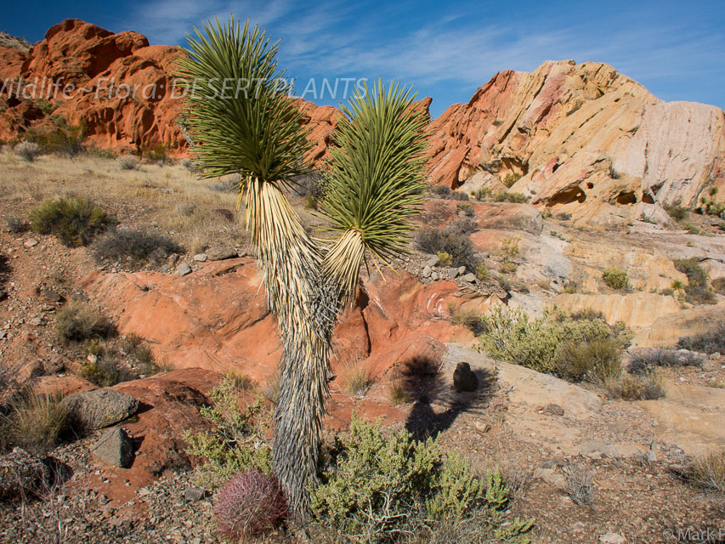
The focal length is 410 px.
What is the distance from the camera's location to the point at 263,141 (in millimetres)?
3556

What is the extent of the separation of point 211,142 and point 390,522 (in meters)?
3.60

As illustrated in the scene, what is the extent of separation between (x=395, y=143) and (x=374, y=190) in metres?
0.50

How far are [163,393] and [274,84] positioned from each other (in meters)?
4.68

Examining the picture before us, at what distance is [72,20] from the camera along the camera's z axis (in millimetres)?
34596

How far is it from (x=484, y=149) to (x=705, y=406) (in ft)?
105

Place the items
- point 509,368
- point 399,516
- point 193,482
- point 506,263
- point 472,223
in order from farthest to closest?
point 472,223 > point 506,263 > point 509,368 > point 193,482 > point 399,516

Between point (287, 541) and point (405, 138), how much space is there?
374 cm

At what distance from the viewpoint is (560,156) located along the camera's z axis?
26.4m

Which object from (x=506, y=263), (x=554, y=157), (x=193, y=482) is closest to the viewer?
(x=193, y=482)

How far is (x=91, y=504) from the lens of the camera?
3.80 m

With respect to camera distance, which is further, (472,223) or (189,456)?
(472,223)

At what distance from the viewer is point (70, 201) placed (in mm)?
10799

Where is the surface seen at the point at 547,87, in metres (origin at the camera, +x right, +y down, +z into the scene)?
(14.43, -14.39, 31.06)

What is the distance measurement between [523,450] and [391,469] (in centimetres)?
274

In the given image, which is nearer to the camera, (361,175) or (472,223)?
(361,175)

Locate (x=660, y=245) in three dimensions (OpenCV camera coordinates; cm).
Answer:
(1322, -119, 1749)

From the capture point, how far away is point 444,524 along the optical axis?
132 inches

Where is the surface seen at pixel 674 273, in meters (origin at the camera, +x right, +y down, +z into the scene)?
(12.21, 0.05, 15.43)

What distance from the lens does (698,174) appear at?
24940 millimetres

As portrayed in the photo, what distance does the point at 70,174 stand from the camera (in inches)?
573

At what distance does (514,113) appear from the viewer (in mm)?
32779

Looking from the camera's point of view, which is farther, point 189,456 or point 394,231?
point 189,456
